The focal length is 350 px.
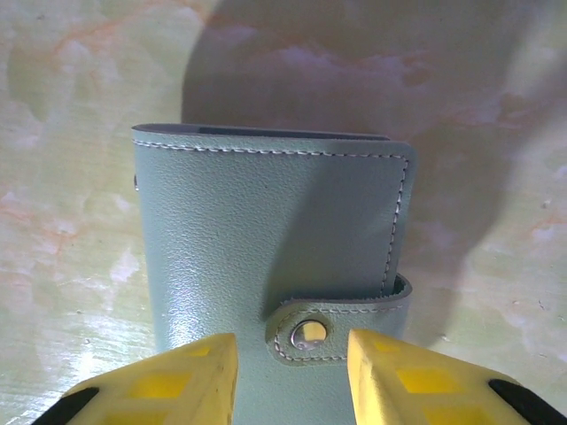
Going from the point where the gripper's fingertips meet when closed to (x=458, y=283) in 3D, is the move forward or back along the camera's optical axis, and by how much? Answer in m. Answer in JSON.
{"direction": "forward", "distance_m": 0.023}

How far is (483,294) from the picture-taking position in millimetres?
117

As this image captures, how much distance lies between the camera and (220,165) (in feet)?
0.269

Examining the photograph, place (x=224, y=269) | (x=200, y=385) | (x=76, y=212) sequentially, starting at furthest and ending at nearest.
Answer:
(x=76, y=212)
(x=224, y=269)
(x=200, y=385)

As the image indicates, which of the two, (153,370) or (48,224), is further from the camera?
(48,224)

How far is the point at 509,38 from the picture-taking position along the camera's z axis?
0.300ft

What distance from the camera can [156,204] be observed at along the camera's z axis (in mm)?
88

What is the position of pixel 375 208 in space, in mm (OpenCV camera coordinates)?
(23, -1, 89)

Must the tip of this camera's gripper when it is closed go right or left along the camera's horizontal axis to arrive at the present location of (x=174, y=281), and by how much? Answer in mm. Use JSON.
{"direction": "left", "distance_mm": 32}

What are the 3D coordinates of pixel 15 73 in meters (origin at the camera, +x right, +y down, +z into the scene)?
(-0.082, -0.042, 0.103)

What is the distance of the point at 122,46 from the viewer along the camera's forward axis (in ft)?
0.323

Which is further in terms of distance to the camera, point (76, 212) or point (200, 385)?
point (76, 212)

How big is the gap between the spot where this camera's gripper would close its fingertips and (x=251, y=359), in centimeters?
1.6

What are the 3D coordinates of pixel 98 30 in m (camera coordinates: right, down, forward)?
(-0.053, -0.052, 0.097)

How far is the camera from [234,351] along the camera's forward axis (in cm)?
8.8

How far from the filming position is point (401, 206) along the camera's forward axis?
90 millimetres

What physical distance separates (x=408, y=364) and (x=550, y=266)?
0.075m

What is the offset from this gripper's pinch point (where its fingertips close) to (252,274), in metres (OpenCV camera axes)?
(-0.011, -0.020, -0.001)

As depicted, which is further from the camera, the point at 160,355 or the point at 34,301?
the point at 34,301

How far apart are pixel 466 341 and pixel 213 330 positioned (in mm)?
90

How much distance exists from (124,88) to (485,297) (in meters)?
0.135

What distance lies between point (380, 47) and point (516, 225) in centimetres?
7.0

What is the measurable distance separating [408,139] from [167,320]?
0.291 ft

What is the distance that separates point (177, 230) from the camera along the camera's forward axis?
0.291 feet

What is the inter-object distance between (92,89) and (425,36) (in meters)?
0.097

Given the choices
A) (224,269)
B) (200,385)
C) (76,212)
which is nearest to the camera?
(200,385)

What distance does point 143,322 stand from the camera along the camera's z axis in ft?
0.426
